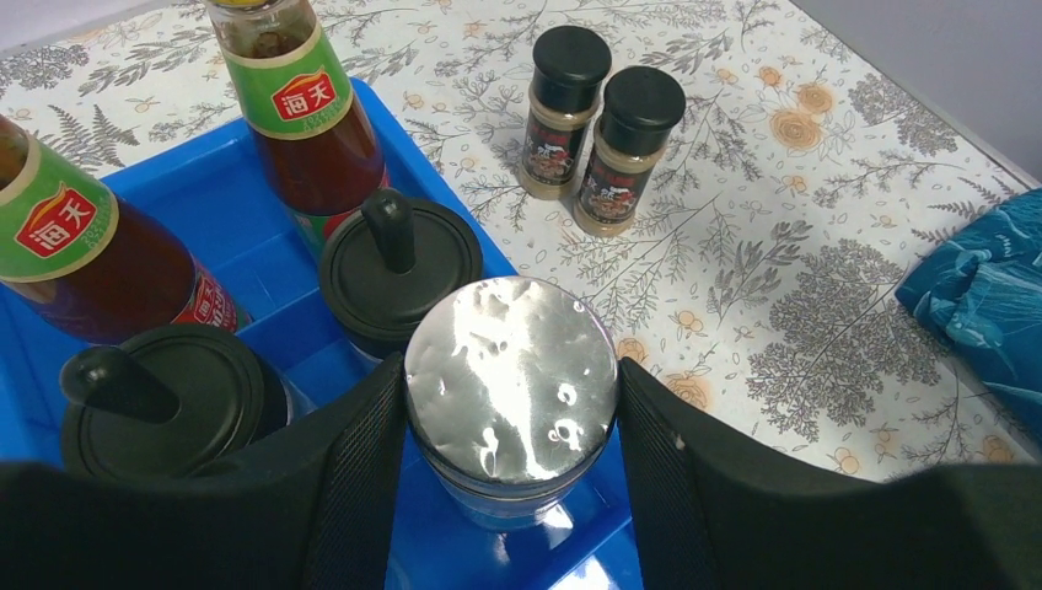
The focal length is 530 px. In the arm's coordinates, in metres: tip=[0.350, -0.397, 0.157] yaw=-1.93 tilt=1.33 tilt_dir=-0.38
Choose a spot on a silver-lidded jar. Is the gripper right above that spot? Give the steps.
Silver-lidded jar: pixel (511, 398)
Where the gripper would land: (515, 367)
Error right in the picture ≈ -0.003 m
Error up in the picture ≈ -0.016 m
Picture right, in the arm's axes = (cos(yaw), sin(yaw)) = (cos(-1.93), sin(-1.93)) = (-0.352, -0.936)
Picture up, in the arm's axes = (-sin(yaw), cos(yaw)) = (0.936, -0.352)
Move = error right × picture right + error up × picture up = -0.003 × (-0.352, -0.936) + (-0.016) × (0.936, -0.352) = (-0.014, 0.008) m
New position = tip + move = (0.350, -0.397) + (-0.014, 0.008) = (0.336, -0.389) m
Distance to move = √((-0.014)² + 0.008²) = 0.016 m
Lined up (within 0.02 m)? 0.016 < 0.02, so yes
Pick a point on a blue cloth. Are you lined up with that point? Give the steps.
Blue cloth: pixel (971, 291)
Where the gripper would land: (515, 367)
Error right in the picture ≈ 0.287 m
Error up in the picture ≈ 0.096 m
Picture right, in the arm's axes = (cos(yaw), sin(yaw)) = (cos(-1.93), sin(-1.93)) = (-0.352, -0.936)
Picture up, in the arm's axes = (-sin(yaw), cos(yaw)) = (0.936, -0.352)
Move = error right × picture right + error up × picture up = 0.287 × (-0.352, -0.936) + 0.096 × (0.936, -0.352) = (-0.011, -0.302) m
New position = tip + move = (0.350, -0.397) + (-0.011, -0.302) = (0.339, -0.699) m
Distance to move = √((-0.011)² + (-0.302)²) = 0.302 m
Lined up (within 0.02 m)? 0.302 ≥ 0.02, so no
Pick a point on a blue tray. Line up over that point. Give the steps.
Blue tray: pixel (200, 187)
Where the gripper would land: (515, 367)
Error right in the picture ≈ -0.151 m
Error up in the picture ≈ 0.117 m
Picture right, in the arm's axes = (cos(yaw), sin(yaw)) = (cos(-1.93), sin(-1.93)) = (-0.352, -0.936)
Picture up, in the arm's axes = (-sin(yaw), cos(yaw)) = (0.936, -0.352)
Move = error right × picture right + error up × picture up = -0.151 × (-0.352, -0.936) + 0.117 × (0.936, -0.352) = (0.163, 0.100) m
New position = tip + move = (0.350, -0.397) + (0.163, 0.100) = (0.513, -0.297) m
Distance to move = √(0.163² + 0.100²) = 0.191 m
Lined up already (within 0.02 m)? 0.191 ≥ 0.02, so no
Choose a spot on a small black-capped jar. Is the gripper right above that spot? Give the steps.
Small black-capped jar: pixel (645, 103)
Where the gripper would land: (515, 367)
Error right in the picture ≈ 0.067 m
Error up in the picture ≈ 0.150 m
Picture right, in the arm's axes = (cos(yaw), sin(yaw)) = (cos(-1.93), sin(-1.93)) = (-0.352, -0.936)
Picture up, in the arm's axes = (-sin(yaw), cos(yaw)) = (0.936, -0.352)
Move = error right × picture right + error up × picture up = 0.067 × (-0.352, -0.936) + 0.150 × (0.936, -0.352) = (0.117, -0.116) m
New position = tip + move = (0.350, -0.397) + (0.117, -0.116) = (0.467, -0.513) m
Distance to move = √(0.117² + (-0.116)²) = 0.165 m
Lined up (within 0.02 m)? 0.165 ≥ 0.02, so no
